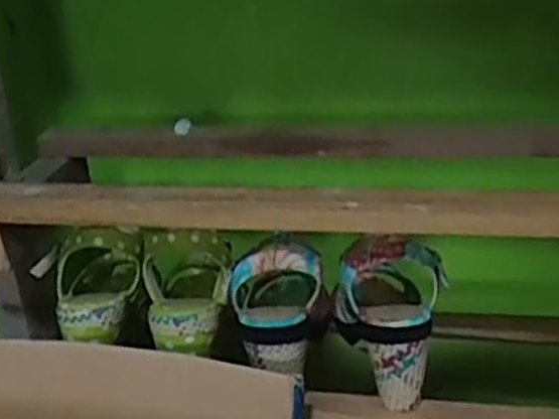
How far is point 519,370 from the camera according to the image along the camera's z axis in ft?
3.022

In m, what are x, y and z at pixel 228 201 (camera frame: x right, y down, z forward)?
(-0.040, -0.006, 0.596)

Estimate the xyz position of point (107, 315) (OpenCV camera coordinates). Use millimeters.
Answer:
(-152, 94, 665)

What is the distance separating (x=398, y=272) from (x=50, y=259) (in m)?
0.330

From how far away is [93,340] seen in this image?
664 mm

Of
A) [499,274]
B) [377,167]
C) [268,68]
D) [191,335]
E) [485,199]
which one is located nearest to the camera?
[485,199]

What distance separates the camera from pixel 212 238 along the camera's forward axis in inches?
26.28

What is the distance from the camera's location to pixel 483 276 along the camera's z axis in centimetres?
88.6

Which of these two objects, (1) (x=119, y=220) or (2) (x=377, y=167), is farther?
(2) (x=377, y=167)

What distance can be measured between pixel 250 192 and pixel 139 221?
0.302ft

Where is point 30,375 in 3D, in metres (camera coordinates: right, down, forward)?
(-0.218, 0.145, 0.660)

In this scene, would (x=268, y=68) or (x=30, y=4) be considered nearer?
(x=30, y=4)

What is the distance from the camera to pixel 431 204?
0.572 metres

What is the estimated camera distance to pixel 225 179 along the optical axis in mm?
859

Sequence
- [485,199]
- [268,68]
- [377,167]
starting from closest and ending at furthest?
[485,199] < [377,167] < [268,68]

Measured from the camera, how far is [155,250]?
2.216 feet

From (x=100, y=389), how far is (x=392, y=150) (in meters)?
0.340

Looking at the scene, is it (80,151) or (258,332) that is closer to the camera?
(258,332)

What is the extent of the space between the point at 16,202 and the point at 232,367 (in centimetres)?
22.9

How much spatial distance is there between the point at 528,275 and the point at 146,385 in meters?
0.464

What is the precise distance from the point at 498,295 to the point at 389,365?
0.348m

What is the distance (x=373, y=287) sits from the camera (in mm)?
803

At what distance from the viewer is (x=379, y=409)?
651mm
